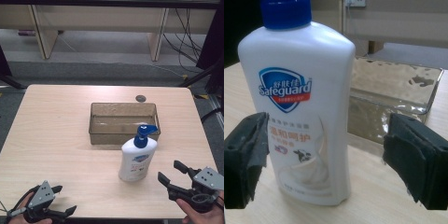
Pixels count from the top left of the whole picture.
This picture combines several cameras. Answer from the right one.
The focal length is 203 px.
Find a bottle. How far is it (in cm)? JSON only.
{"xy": [299, 102], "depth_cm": 16.4}
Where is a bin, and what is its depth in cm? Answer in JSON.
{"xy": [396, 88], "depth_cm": 41.4}
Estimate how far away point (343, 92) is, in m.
0.158
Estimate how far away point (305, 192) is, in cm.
23.7
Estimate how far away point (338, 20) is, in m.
1.763
